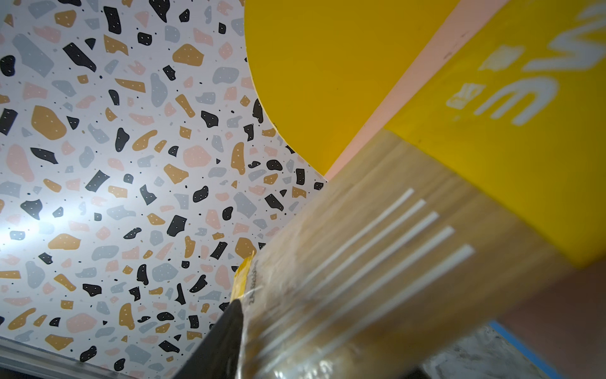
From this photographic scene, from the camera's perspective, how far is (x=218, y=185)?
54.9cm

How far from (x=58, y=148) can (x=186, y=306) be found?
0.467 meters

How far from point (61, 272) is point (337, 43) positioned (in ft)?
2.488

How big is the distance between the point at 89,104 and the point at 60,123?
0.072m

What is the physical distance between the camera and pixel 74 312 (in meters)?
0.538

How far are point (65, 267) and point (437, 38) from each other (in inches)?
31.78

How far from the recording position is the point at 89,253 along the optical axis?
51.9cm

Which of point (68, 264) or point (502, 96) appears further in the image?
point (68, 264)

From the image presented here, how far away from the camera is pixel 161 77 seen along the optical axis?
0.469m

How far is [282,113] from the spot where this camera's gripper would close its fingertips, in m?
0.123

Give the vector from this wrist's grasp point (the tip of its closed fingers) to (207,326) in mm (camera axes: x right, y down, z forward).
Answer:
(-267, 336, 537)

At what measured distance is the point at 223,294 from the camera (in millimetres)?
619

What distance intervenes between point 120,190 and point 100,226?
9.8 centimetres

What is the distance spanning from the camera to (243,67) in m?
0.493

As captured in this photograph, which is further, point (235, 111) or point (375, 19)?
point (235, 111)

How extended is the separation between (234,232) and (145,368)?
45.9 centimetres

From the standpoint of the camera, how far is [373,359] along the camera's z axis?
6.5 centimetres

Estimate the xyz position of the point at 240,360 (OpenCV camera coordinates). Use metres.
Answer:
(-0.023, 0.063, 0.084)

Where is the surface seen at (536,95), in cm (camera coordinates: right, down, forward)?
(7.0, -2.5, 6.2)

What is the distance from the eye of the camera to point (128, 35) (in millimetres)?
438

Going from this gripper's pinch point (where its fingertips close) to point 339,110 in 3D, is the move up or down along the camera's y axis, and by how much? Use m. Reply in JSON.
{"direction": "up", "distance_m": 0.108}

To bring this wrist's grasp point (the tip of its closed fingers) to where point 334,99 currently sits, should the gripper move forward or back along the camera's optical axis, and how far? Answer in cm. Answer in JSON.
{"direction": "forward", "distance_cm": 7.1}

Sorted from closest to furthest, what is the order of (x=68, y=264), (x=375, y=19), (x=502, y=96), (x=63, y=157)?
(x=502, y=96)
(x=375, y=19)
(x=63, y=157)
(x=68, y=264)

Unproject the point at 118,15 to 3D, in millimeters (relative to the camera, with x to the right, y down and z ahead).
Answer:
(-361, -324, 427)

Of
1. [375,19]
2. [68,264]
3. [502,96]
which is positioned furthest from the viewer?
[68,264]

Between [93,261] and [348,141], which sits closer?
[348,141]

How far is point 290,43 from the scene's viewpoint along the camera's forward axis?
15.0 cm
